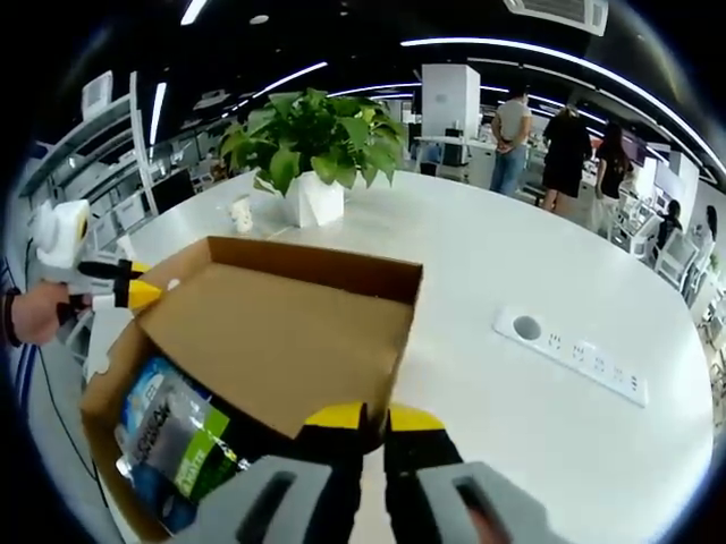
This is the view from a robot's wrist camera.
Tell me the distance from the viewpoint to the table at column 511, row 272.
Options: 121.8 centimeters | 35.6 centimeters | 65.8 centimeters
35.6 centimeters

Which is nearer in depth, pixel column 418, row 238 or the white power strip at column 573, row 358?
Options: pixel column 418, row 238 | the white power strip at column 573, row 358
the white power strip at column 573, row 358

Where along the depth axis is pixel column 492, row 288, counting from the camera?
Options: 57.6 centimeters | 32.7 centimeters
32.7 centimeters

